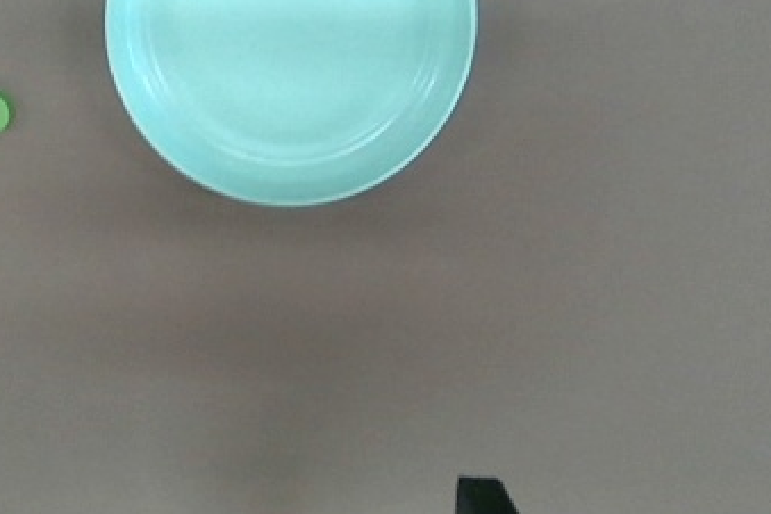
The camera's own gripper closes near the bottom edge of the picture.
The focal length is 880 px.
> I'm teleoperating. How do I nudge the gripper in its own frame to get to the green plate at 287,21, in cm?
2.7 right, then 10.8 up, then 34.2 forward
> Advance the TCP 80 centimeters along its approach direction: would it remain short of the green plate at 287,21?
no
